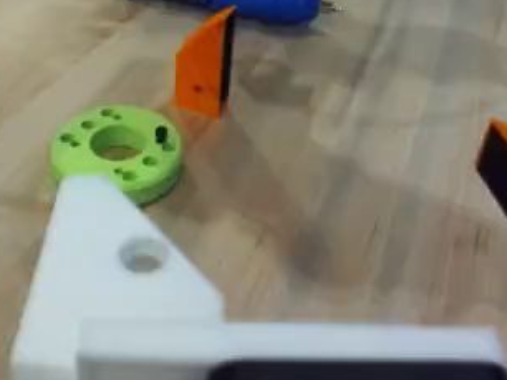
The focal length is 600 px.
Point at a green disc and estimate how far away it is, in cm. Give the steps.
Pixel: (118, 143)
Opposite edges: (58, 131), (180, 169)
Apparent size = √((180 − 58)² + (169 − 131)²) = 128 px
True size ≈ 8.8 cm
Distance = focal length × true size / apparent size = 600 × 8.8 / 128 = 41.2 cm
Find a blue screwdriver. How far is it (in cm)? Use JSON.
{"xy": [275, 0], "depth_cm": 56.5}
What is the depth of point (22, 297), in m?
0.326
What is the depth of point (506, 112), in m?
0.498
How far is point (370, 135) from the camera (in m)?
0.461
